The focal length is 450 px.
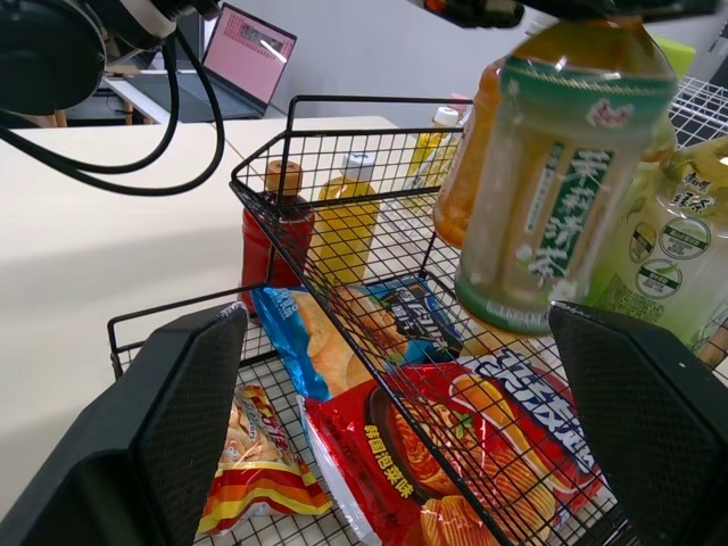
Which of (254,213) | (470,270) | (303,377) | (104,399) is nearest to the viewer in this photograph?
(104,399)

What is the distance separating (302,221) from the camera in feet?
1.199

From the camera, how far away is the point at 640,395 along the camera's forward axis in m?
0.070

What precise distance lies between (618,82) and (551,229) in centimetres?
5.4

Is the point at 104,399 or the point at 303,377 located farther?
the point at 303,377

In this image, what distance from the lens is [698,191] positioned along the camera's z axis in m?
0.190

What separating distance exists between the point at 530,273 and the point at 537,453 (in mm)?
141

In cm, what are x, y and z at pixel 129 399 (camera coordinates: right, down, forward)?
(-3.3, 1.7, 6.1)

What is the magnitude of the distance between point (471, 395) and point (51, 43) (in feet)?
0.977

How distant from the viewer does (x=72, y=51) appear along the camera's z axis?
0.715ft

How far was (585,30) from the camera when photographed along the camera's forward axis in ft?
0.465

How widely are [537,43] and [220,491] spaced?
0.268 m

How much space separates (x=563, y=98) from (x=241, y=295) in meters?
0.322

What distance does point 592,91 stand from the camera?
13.9 centimetres

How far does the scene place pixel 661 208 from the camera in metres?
0.203

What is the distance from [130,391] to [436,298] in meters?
0.330

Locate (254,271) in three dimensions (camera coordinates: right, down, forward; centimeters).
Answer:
(-9.6, -0.4, 37.4)

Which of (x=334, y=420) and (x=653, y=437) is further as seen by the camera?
(x=334, y=420)

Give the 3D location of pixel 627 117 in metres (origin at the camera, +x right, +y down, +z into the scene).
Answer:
(0.084, -0.051, 0.142)

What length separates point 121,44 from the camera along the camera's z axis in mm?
239

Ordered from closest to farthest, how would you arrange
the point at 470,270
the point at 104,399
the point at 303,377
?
the point at 104,399
the point at 470,270
the point at 303,377

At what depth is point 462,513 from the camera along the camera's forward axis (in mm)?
236

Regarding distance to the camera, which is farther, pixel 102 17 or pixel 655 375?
pixel 102 17
